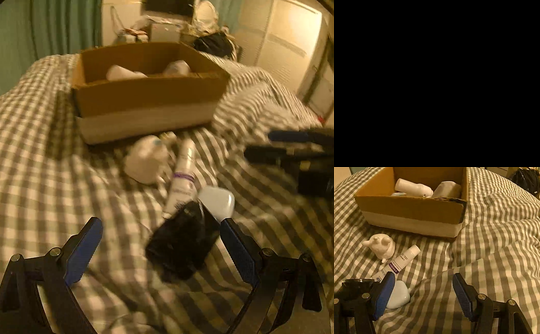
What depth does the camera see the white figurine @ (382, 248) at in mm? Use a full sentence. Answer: The white figurine @ (382, 248) sits 179mm from the camera.
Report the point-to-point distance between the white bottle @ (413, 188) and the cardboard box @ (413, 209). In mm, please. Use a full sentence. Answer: The vector from the white bottle @ (413, 188) to the cardboard box @ (413, 209) has a length of 117mm.
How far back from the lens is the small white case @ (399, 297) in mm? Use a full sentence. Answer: The distance between the lens and the small white case @ (399, 297) is 162mm.
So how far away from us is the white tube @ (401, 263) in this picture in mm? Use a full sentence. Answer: Seen from the camera, the white tube @ (401, 263) lies at a depth of 195mm.
